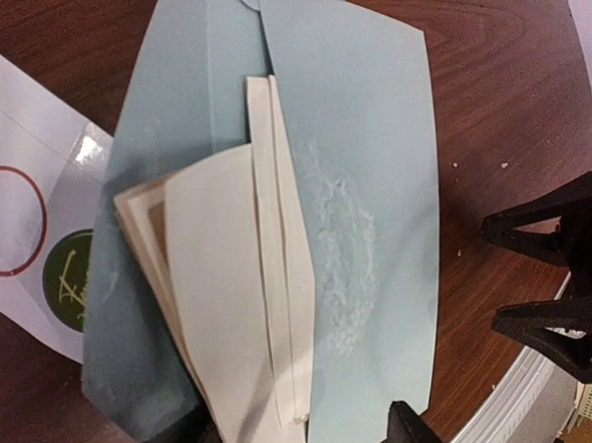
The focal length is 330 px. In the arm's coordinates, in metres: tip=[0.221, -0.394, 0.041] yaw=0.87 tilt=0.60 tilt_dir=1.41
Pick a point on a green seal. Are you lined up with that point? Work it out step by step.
Green seal: pixel (68, 258)
Spot straight below the gripper: (279, 386)
Error right in the image ≈ -0.065 m
Error up in the image ≈ 0.050 m
Image right, in the arm's axes = (cos(yaw), sin(yaw)) = (cos(0.87), sin(0.87)) = (0.645, 0.764)
Image up, in the arm's axes = (-sin(yaw), cos(yaw)) = (-0.764, 0.645)
Move = error right × image right + error up × image up = -0.065 × (0.645, 0.764) + 0.050 × (-0.764, 0.645) = (-0.080, -0.017) m
Target = tip + move = (0.221, -0.394) + (-0.080, -0.017) = (0.141, -0.411) m
Distance to move = √((-0.080)² + (-0.017)²) = 0.082 m
Lined up (within 0.02 m)? 0.082 ≥ 0.02, so no
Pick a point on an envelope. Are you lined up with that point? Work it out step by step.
Envelope: pixel (349, 66)
Spot straight below the gripper: (279, 386)
Error right in the image ≈ 0.037 m
Error up in the image ≈ 0.122 m
Image right, in the arm's axes = (cos(yaw), sin(yaw)) = (cos(0.87), sin(0.87)) = (0.645, 0.764)
Image up, in the arm's axes = (-sin(yaw), cos(yaw)) = (-0.764, 0.645)
Move = error right × image right + error up × image up = 0.037 × (0.645, 0.764) + 0.122 × (-0.764, 0.645) = (-0.069, 0.107) m
Target = tip + move = (0.221, -0.394) + (-0.069, 0.107) = (0.152, -0.287) m
Distance to move = √((-0.069)² + 0.107²) = 0.127 m
Lined up (within 0.02 m)? 0.127 ≥ 0.02, so no
